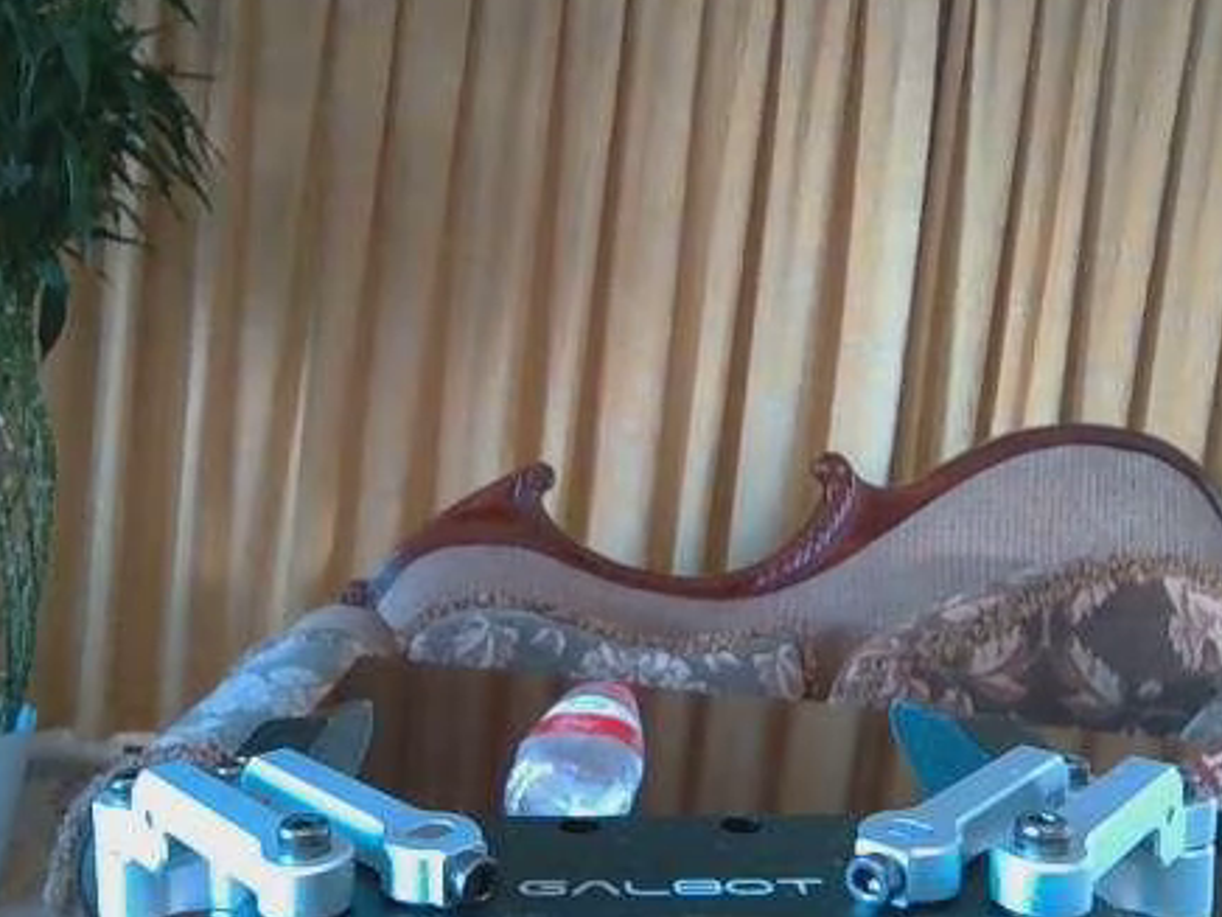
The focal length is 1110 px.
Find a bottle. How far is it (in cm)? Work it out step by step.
Pixel: (575, 755)
Endpoints: (514, 751), (646, 751)
Size in the image = 646 − 514 = 132 px
True size ≈ 7.7 cm
Depth = focal length × true size ÷ size in the image = 1110 × 7.7 ÷ 132 = 64.8 cm
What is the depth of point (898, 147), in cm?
258.9
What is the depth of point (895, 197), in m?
2.590
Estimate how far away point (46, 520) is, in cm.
206.3
